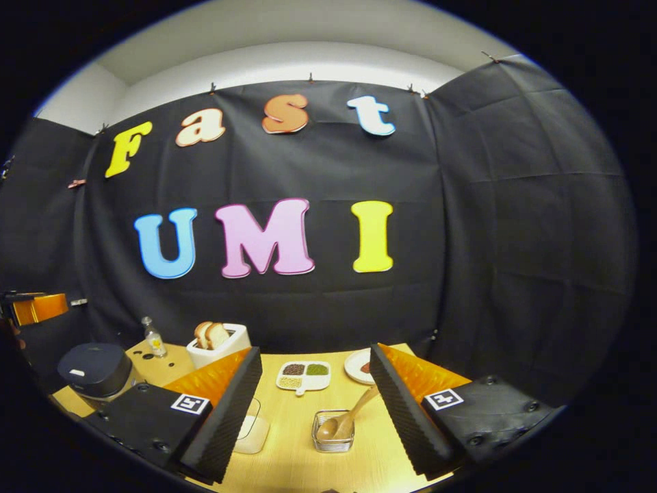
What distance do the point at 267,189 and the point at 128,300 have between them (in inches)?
33.02

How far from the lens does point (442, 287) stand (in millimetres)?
915

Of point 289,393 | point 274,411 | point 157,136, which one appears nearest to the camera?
point 274,411

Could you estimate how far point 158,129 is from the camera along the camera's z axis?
663 mm

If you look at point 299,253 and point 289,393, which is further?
point 299,253

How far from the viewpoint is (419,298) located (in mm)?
895

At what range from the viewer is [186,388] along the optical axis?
2.65 inches

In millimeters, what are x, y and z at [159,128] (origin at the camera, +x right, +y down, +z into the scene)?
(-791, -662, 665)

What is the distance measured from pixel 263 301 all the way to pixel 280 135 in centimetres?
76.6

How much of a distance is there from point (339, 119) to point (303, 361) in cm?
110.0

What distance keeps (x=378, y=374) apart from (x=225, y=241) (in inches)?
31.08

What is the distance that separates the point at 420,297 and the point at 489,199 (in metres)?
0.562

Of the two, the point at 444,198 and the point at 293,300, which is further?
the point at 444,198

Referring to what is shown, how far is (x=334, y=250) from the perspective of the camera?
0.832 meters

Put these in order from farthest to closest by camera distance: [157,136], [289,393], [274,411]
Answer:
[157,136], [289,393], [274,411]

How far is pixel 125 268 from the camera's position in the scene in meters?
0.637

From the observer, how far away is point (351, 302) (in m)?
0.847

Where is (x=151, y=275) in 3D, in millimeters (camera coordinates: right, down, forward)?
(-741, 135, 699)

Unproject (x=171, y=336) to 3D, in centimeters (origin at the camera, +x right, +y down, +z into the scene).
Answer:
(-69.4, 45.6, 71.9)

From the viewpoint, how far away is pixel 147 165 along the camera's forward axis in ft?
2.191

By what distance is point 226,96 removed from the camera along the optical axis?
29.33 inches

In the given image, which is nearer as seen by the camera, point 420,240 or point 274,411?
point 274,411

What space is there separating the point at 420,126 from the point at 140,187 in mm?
1366
